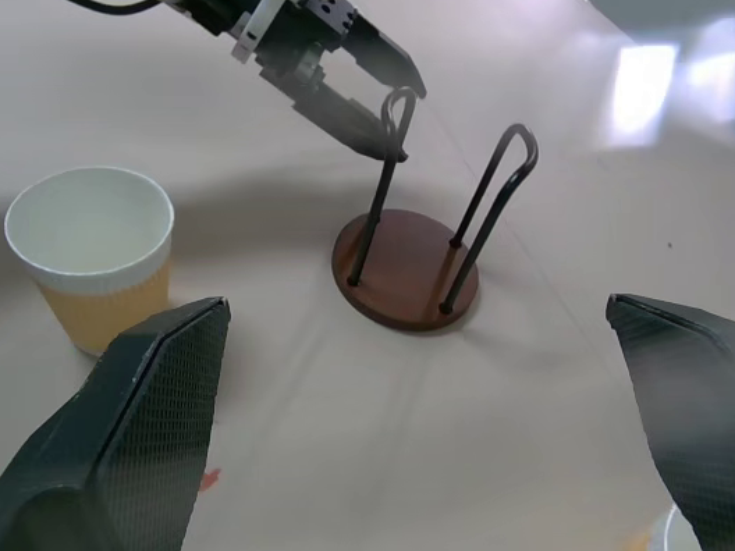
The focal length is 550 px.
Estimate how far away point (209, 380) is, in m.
0.091
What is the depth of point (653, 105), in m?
0.640
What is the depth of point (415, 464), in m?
0.300
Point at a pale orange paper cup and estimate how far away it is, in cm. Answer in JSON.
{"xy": [88, 231], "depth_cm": 28.4}
